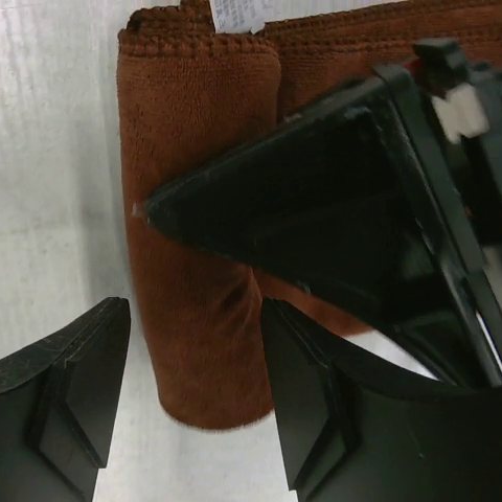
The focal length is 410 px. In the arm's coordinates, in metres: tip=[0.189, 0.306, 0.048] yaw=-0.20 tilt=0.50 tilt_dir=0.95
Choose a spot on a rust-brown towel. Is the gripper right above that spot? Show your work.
Rust-brown towel: pixel (192, 345)
Going straight down, the gripper lands at: (186, 299)
Error right in the picture: about 0.002 m
Error up in the picture: about -0.020 m
Picture right, in the arm's axes = (cos(yaw), sin(yaw)) = (cos(-0.20), sin(-0.20)) = (0.980, -0.199)
Picture up, in the arm's axes = (-sin(yaw), cos(yaw)) = (0.199, 0.980)
Move = error right * picture right + error up * picture up = 0.002 * (0.980, -0.199) + (-0.020) * (0.199, 0.980) = (-0.002, -0.020) m
New position = tip + move = (0.189, 0.306) + (-0.002, -0.020) = (0.187, 0.286) m
Length of the move = sqrt((-0.002)^2 + (-0.020)^2) = 0.02010 m
Lined up (within 0.02 m)? 0.02010 >= 0.02, so no
